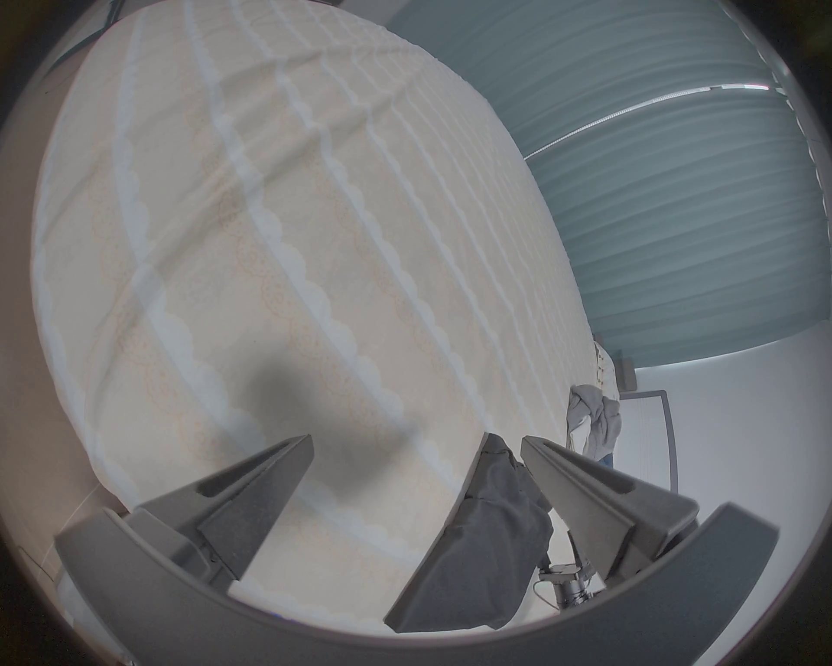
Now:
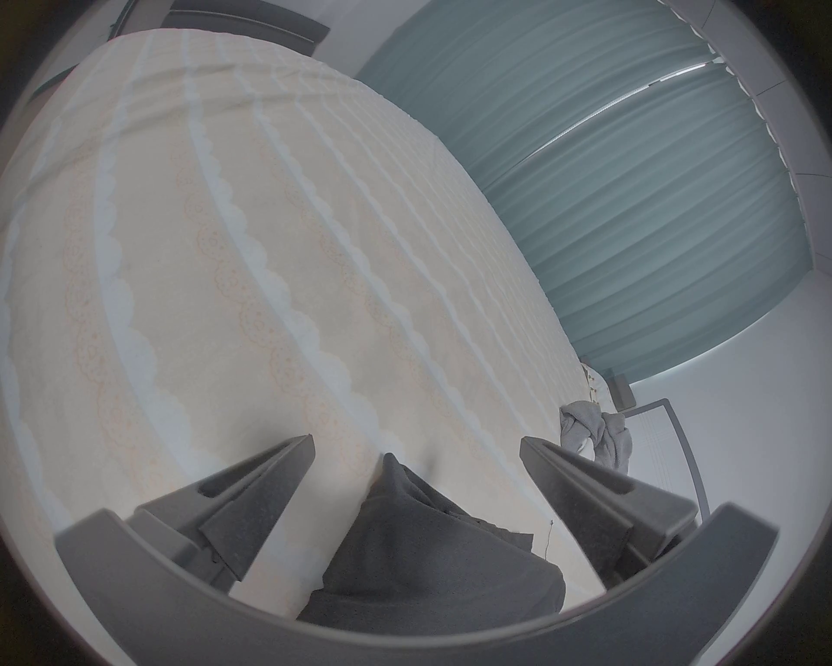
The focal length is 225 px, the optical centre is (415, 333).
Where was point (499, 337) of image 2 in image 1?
[539, 336]
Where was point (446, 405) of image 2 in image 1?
[511, 394]
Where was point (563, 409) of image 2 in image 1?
[573, 388]
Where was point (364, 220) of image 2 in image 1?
[470, 259]
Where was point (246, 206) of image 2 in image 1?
[412, 271]
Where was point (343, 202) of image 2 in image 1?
[457, 244]
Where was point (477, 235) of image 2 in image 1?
[528, 232]
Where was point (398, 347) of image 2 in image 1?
[493, 362]
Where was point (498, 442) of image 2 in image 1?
[532, 415]
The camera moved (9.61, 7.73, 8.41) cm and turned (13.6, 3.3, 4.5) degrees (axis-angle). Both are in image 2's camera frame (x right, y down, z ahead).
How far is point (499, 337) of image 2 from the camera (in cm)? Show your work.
Same point in image 1: (539, 336)
Lens distortion: too large to triangulate
Depth ≈ 31.5 cm
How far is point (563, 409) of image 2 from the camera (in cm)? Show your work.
Same point in image 1: (573, 388)
Lens distortion: too large to triangulate
Depth ≈ 42.7 cm
